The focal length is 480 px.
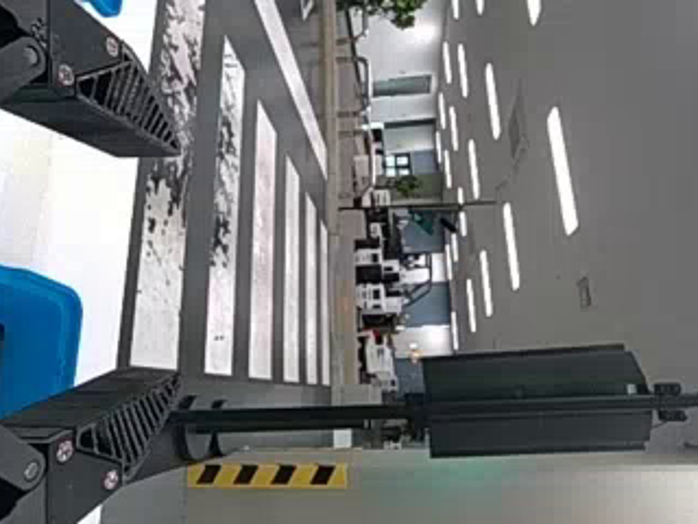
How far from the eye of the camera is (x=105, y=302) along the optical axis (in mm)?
594

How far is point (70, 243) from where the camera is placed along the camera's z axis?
21.06 inches

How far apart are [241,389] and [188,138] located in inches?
64.94

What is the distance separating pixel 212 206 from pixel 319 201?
12.280 feet

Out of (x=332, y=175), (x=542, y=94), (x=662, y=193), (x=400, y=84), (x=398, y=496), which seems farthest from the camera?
(x=400, y=84)

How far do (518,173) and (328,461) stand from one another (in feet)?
17.467

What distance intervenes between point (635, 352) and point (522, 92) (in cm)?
391.8

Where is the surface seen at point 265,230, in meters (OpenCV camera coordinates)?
(-0.693, -0.261, 3.899)

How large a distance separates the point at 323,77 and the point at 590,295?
210.29 inches

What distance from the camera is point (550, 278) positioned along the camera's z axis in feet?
17.475

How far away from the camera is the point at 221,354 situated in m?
2.861

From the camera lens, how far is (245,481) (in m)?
2.260

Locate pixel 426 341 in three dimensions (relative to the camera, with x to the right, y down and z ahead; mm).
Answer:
(1918, 1982, 11821)

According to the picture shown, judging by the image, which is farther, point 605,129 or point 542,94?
point 542,94

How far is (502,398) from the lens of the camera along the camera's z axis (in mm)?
1557

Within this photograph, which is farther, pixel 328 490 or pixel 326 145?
pixel 326 145

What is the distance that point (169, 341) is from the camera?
224.8 cm

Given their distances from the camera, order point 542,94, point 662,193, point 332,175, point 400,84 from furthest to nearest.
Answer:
point 400,84
point 332,175
point 542,94
point 662,193

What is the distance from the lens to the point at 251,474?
2.259 m

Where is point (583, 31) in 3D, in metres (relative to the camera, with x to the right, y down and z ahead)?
(2.006, -1.973, 4.039)

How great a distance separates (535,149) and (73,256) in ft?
19.246

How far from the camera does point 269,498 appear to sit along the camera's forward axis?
2238mm

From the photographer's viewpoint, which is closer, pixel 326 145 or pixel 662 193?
pixel 662 193
